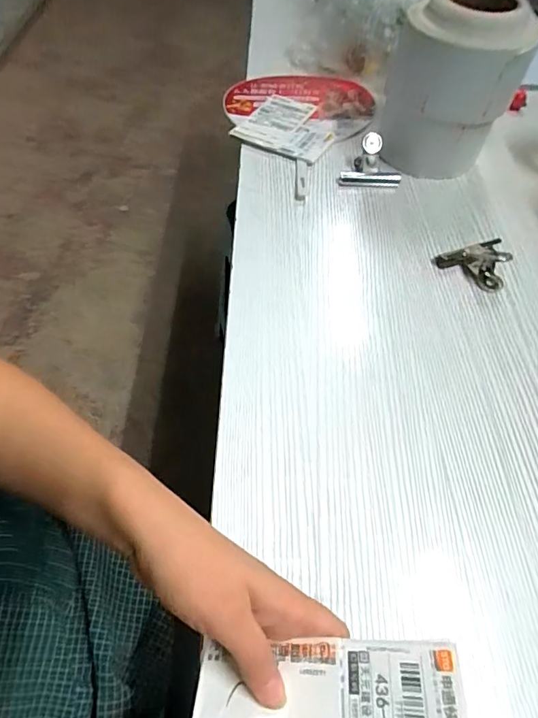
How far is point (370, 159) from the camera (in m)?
0.557
